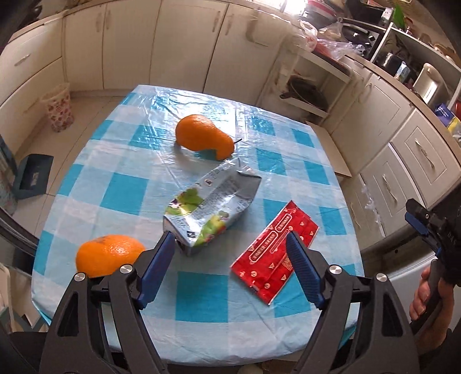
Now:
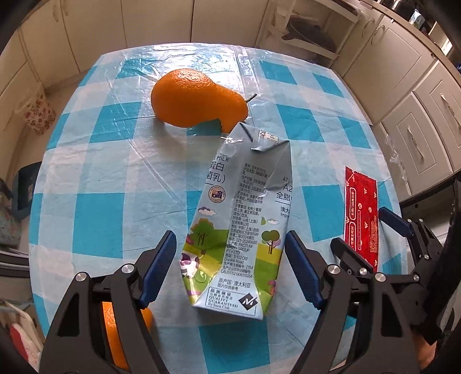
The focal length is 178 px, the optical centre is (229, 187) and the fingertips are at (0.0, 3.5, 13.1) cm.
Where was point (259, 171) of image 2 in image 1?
[235, 183]
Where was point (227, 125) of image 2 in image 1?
[220, 155]
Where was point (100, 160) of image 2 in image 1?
[134, 157]
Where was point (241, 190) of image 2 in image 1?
[221, 187]
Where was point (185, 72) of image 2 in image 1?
[200, 117]
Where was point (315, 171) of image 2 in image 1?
[275, 192]
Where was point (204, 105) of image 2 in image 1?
[208, 140]
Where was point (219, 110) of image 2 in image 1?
[217, 145]
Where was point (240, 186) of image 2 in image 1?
[221, 185]
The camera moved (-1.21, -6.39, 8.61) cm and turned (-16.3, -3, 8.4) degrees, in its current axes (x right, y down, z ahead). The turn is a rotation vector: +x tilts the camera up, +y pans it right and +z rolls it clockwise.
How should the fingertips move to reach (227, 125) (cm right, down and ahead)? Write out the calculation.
Same point in image 1: (220, 155)
Lens distortion: too large to triangulate
Estimated depth: about 16.3 cm
Right of the camera: about -0.2 cm
Down from the camera: about -5.9 cm
Offset = (right, down, depth) - fingertips = (-0.2, -5.9, 16.3) - (0.0, 3.5, 13.1) = (-0.2, -9.4, 3.2) cm
Between the fingers? no
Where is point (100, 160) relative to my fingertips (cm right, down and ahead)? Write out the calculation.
Same point in image 1: (134, 157)
Lens distortion: noticeable, but triangulation still works here
With the camera's turn undone = (134, 157) rotated by (16.3, 3, -8.4) degrees = (131, 118)
Disparity in y = 118 - 160 = -42 px
Pixels from centre = 118 - 187 = -69 px
Depth = (focal length * move down - pixels from centre * move ahead) / disparity = (178 * (-6.39) - (-69) * 8.61) / (-42) = (-1137.42 - (-594.09)) / (-42) = -543.33 / (-42) = 12.9 cm
Right of the camera: about -11.6 cm
Down from the camera: about -2.4 cm
Offset = (right, down, depth) - fingertips = (-11.6, -2.4, 12.9) - (0.0, 3.5, 13.1) = (-11.6, -5.9, -0.2) cm
Between the fingers? no
